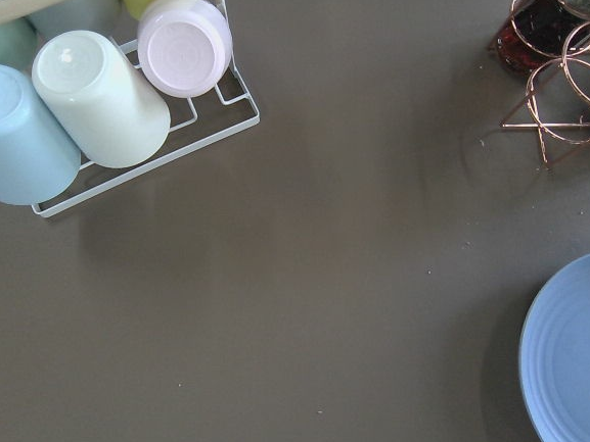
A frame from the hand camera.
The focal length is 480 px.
What's the depth of point 442,23 in this frame? No need to be exact. Answer: 520 millimeters
What depth does the camera see point 425,29 at? No need to be exact. Answer: 517 millimeters
I'd like the distance from the camera to point 423,289. No need to be exact. Answer: 446 millimeters
how far apart point 589,19 and point 37,187
No need to be exact. Answer: 465 millimeters
Okay, how far behind point 37,187 does point 485,419 sit? No need to be exact. Answer: 71 millimeters
Distance from point 124,193 to point 423,289? No need to be exact. Answer: 298 millimeters
